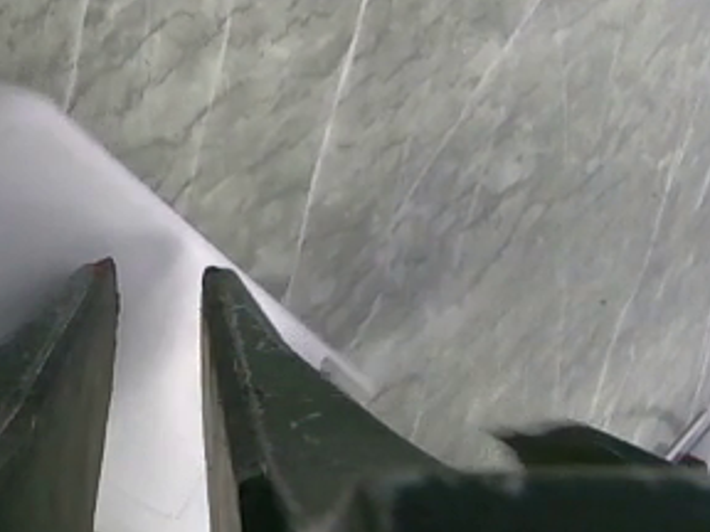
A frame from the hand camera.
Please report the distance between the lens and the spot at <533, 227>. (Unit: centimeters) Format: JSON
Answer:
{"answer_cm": 32}
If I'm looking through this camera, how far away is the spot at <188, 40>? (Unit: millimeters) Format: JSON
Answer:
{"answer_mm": 172}
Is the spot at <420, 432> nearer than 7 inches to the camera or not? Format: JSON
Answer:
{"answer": false}
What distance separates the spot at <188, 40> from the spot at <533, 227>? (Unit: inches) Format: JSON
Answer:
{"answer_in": 7}
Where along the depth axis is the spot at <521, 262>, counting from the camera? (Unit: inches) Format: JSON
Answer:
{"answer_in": 12}
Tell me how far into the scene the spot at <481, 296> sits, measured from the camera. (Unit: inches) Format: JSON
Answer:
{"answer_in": 12}
